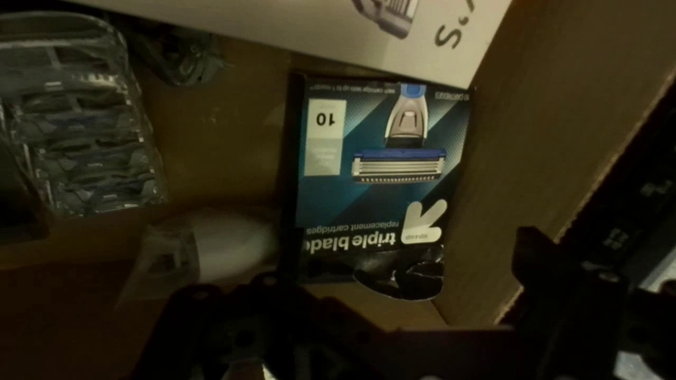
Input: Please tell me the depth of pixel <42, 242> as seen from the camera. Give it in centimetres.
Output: 19cm
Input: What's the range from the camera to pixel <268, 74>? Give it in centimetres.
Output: 18cm
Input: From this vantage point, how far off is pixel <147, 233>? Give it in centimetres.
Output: 20cm
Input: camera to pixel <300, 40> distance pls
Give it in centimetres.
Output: 14cm
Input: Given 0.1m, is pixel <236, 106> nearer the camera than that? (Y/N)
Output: N
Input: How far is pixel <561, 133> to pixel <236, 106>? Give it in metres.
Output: 0.14m
